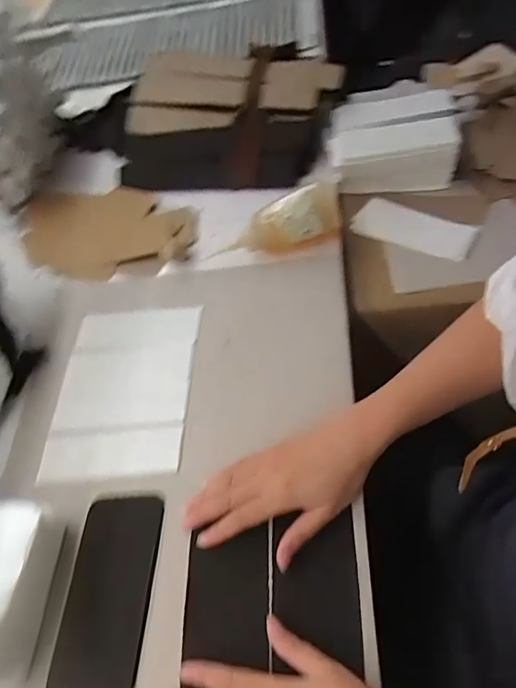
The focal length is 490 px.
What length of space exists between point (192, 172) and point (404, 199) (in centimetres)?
29.9

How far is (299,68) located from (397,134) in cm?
17.3

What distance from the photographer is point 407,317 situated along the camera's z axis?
56.5 cm

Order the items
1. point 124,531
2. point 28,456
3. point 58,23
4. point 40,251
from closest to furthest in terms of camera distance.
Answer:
point 124,531 < point 28,456 < point 40,251 < point 58,23

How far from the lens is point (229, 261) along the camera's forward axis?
0.628 metres

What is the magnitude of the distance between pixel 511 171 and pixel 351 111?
0.735ft

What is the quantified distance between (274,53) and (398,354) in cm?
46.9

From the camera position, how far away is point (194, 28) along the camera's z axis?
3.879ft

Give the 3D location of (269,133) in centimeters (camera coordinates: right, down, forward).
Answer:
(1.9, -27.6, 71.0)

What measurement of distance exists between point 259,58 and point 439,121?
0.265 metres

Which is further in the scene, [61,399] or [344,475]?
[61,399]

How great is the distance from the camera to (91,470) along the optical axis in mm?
494

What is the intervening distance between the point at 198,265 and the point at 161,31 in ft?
2.580

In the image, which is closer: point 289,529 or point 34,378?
point 289,529

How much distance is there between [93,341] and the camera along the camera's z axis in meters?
0.594

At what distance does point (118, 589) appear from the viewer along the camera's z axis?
0.421 m

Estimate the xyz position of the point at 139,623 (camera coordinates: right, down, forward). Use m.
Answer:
(-0.101, 0.238, 0.399)

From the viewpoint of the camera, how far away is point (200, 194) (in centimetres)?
72.2

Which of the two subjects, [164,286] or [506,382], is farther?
[164,286]

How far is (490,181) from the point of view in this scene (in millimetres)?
630

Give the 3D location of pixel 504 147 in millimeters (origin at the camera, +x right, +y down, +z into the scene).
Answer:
(325, -253, 660)

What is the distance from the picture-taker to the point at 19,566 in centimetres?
40.7

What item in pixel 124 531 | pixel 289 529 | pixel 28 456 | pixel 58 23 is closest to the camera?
pixel 289 529
